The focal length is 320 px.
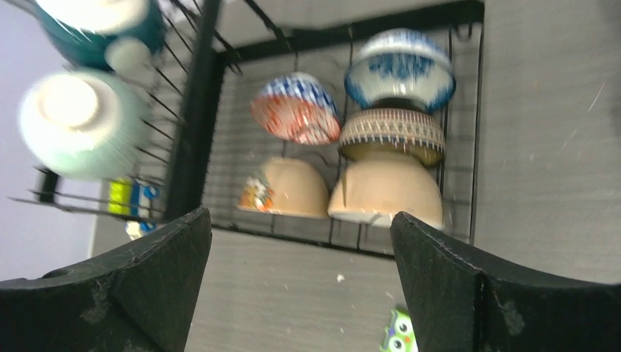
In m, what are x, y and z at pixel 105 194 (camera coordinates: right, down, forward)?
(-0.444, 0.032, 0.695)

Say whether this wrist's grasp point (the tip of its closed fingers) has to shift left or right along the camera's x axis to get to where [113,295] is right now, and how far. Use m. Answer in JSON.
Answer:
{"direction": "left", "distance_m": 0.042}

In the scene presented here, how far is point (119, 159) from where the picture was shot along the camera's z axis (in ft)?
0.961

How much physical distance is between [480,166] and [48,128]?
42.5cm

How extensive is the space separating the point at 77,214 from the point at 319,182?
0.674 meters

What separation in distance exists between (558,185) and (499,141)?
0.071 metres

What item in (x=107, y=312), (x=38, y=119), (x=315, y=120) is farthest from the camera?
(x=315, y=120)

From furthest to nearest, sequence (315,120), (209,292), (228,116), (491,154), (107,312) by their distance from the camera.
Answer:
(228,116) > (209,292) > (315,120) > (491,154) > (107,312)

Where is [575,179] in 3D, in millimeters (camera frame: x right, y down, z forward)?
(267, -1, 310)

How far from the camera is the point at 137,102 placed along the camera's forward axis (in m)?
0.306

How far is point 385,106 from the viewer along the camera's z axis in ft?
1.003

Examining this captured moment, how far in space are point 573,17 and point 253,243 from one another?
478 millimetres

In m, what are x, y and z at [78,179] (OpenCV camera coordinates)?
(-0.215, -0.001, 0.295)

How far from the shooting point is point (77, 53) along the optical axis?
0.297 m

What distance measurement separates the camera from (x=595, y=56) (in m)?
0.322

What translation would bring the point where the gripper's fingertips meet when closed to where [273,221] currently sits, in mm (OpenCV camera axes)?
(-46, 43, 322)

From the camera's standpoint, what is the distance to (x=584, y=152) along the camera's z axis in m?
0.311

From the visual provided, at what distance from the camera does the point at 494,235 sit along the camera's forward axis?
33.4 cm

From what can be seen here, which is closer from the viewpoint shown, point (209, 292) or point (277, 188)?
point (277, 188)

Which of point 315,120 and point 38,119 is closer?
point 38,119

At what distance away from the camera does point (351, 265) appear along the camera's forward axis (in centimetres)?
40.3

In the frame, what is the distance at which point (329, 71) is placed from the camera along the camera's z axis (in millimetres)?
457

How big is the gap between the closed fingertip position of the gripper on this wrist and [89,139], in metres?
0.230

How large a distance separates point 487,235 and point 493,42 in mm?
227

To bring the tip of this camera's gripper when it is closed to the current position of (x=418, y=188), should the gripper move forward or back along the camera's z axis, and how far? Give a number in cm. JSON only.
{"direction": "forward", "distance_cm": 13.2}

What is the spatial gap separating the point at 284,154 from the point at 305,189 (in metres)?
0.145

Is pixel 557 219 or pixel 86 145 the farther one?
pixel 557 219
